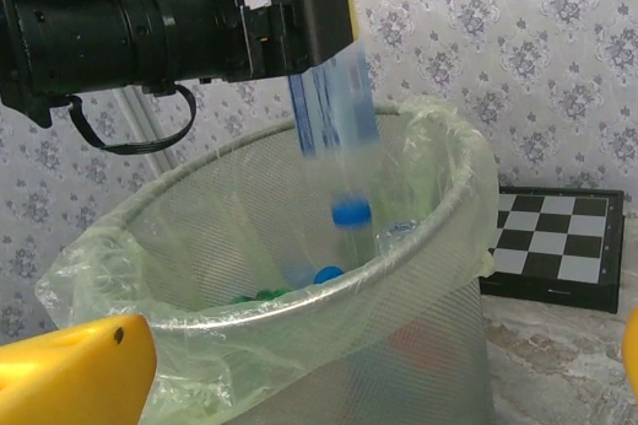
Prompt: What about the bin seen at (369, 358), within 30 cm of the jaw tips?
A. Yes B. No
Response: A.

